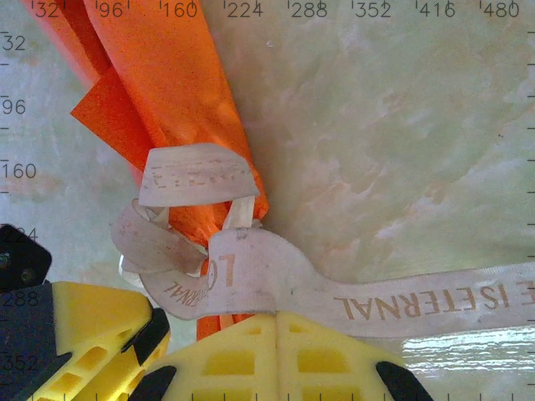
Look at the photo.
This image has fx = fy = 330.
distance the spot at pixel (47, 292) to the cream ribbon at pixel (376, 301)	14.3 cm
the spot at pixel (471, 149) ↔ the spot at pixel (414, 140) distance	2.5 cm
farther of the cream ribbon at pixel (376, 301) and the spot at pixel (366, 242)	The spot at pixel (366, 242)
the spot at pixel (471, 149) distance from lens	14.5 cm
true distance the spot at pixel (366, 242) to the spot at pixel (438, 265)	3.7 cm
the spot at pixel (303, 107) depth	18.8 cm
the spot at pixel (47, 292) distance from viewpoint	13.5 cm
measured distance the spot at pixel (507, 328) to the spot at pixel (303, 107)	14.9 cm
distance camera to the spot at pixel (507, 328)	14.6 cm
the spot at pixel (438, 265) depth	16.2 cm
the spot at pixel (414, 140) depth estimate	15.8 cm
